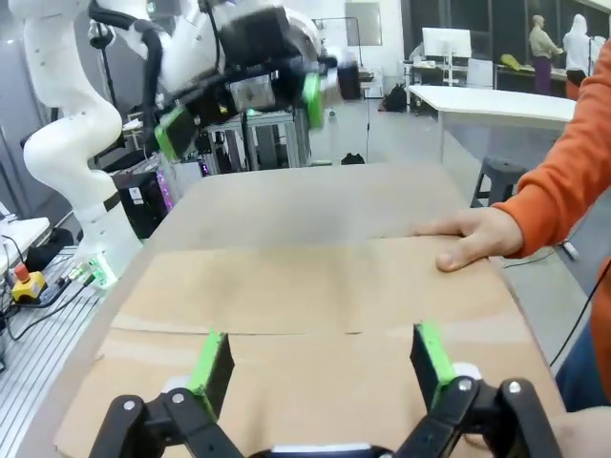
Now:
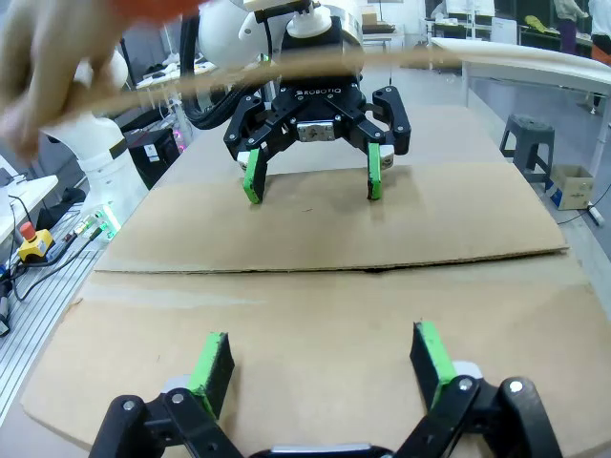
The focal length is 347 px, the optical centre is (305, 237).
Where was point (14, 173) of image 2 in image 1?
[6, 212]
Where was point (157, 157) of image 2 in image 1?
[141, 200]
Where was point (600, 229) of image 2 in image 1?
[575, 263]
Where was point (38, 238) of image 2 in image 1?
[32, 279]
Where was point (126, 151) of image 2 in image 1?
[119, 204]
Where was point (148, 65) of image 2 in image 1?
[132, 104]
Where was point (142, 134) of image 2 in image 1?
[127, 175]
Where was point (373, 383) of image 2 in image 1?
[350, 422]
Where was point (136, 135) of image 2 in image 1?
[120, 176]
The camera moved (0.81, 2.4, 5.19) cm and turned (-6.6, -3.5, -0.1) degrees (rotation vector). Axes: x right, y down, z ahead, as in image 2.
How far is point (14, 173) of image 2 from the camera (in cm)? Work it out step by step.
In image 1: (6, 212)
Lens distortion: too large to triangulate
Depth ≈ 86.1 cm
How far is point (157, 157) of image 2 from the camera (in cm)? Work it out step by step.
In image 1: (141, 200)
Lens distortion: too large to triangulate
Depth ≈ 179.6 cm
